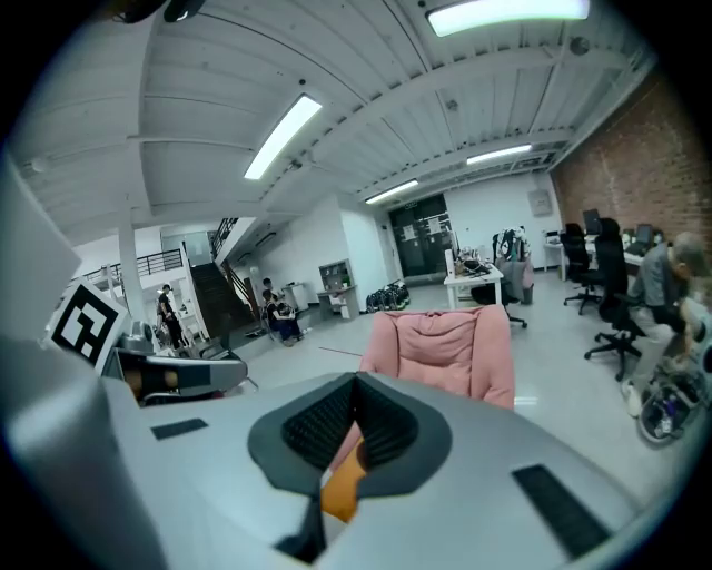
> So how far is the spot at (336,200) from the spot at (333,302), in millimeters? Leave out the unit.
2143
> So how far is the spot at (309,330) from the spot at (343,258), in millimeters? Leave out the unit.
1684
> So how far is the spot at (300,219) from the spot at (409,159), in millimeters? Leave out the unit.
2835
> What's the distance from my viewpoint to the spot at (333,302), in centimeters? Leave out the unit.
347.8
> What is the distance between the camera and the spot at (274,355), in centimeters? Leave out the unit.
252.0
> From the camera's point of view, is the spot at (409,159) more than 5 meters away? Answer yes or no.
No.
